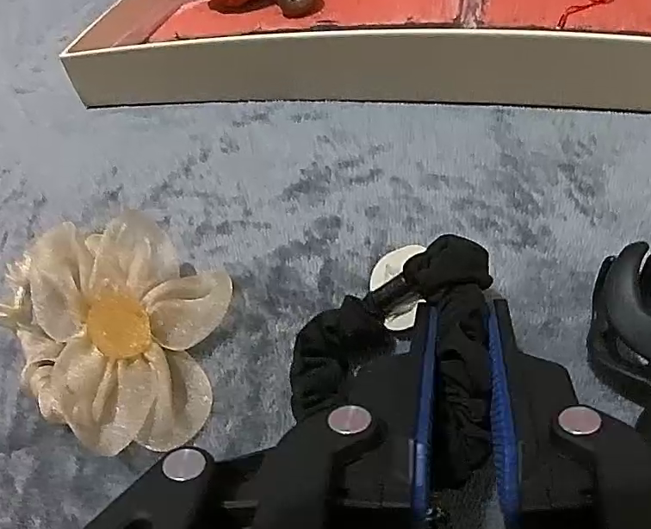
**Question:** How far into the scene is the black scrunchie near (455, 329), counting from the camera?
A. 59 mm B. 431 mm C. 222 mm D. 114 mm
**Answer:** D

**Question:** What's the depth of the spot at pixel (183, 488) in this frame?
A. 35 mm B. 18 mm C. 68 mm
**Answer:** C

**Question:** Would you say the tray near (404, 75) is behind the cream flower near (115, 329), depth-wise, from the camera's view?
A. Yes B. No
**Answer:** A

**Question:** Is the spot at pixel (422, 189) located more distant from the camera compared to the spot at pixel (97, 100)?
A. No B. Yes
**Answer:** A

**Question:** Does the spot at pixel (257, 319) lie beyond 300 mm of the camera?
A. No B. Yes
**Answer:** A

